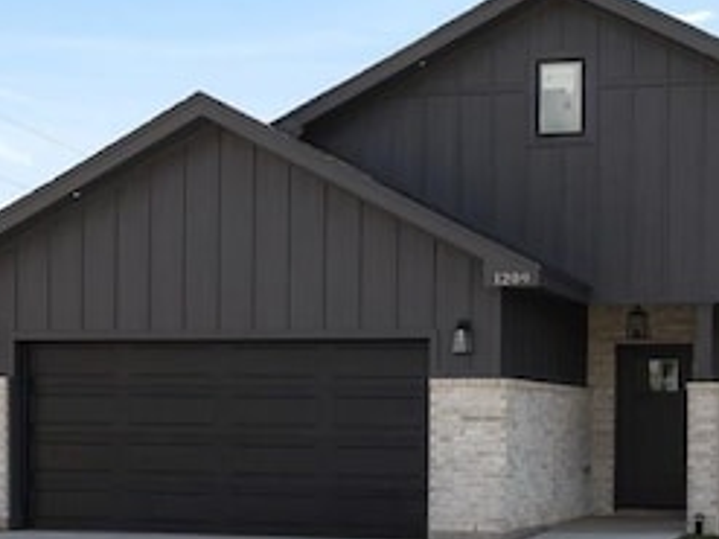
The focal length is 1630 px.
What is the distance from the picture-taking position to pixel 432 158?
69.7 feet

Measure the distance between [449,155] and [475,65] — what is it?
1.21 m

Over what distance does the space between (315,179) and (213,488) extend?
3.83 m

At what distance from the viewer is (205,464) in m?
19.3

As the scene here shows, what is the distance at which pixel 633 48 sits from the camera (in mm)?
20323

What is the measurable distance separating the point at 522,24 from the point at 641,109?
75.9 inches

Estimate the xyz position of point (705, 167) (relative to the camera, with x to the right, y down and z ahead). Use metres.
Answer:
(4.26, -1.27, 19.79)

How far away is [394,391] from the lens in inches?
728

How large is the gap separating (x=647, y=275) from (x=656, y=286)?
0.20 meters

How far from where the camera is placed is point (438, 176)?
21182mm

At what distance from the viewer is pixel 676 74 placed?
20.0 m

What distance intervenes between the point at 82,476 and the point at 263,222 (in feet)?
12.8

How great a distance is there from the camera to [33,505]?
20.2 m

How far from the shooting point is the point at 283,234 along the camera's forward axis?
61.3 ft

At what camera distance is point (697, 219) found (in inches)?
777

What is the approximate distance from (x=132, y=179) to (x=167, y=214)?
0.60 meters

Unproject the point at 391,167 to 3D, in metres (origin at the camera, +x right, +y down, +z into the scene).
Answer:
(0.43, -1.34, 21.46)

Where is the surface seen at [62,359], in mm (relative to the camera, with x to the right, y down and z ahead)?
(-3538, 1091, 20047)
